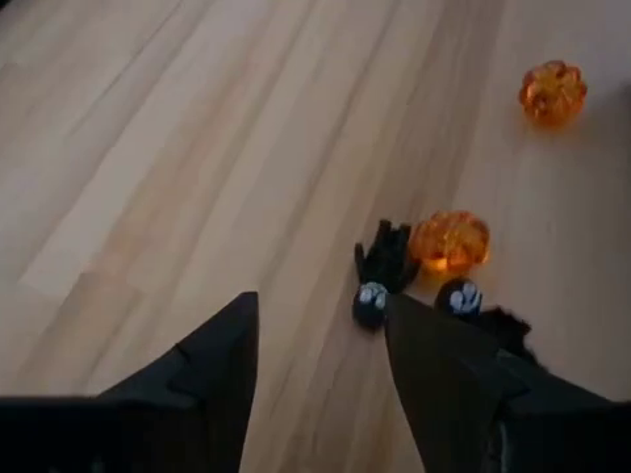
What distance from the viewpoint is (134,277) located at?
0.494 feet

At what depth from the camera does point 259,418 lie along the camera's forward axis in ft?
0.407

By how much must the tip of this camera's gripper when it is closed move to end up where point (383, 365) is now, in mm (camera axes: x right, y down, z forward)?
(16, 19, 19)

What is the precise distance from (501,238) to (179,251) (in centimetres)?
11.3

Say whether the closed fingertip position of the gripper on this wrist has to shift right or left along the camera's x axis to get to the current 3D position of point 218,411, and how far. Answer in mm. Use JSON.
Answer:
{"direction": "left", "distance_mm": 19}

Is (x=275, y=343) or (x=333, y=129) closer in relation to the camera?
(x=275, y=343)

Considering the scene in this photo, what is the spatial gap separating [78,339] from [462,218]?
13.5cm

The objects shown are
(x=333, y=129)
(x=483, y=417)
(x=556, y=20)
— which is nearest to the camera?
(x=483, y=417)

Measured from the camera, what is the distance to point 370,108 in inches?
7.18

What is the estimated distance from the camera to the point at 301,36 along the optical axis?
0.211 meters

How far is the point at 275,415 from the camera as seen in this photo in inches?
4.88

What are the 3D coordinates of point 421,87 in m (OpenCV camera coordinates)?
(0.045, -0.064, 0.186)

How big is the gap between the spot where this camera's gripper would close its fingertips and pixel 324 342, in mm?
28

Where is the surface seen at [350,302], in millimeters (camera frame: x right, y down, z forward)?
(11, 22, 140)

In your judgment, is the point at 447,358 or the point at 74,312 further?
the point at 74,312

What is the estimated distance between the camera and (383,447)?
0.118m

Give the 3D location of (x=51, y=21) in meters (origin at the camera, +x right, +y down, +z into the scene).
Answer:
(-0.153, -0.125, 0.238)

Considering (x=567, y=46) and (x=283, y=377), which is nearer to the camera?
(x=283, y=377)

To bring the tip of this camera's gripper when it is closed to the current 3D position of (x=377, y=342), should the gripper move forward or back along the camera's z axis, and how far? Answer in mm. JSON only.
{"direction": "forward", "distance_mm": 23}

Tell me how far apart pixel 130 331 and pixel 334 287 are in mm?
70

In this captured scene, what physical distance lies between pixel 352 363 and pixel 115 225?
0.344ft

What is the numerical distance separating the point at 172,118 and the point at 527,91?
5.78 inches

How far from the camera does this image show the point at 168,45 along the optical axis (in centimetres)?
21.7

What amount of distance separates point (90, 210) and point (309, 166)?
0.297 ft

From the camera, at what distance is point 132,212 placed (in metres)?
0.165

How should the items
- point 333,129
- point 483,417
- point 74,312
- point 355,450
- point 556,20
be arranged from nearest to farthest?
point 483,417, point 355,450, point 74,312, point 333,129, point 556,20

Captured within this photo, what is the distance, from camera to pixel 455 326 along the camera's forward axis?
85mm
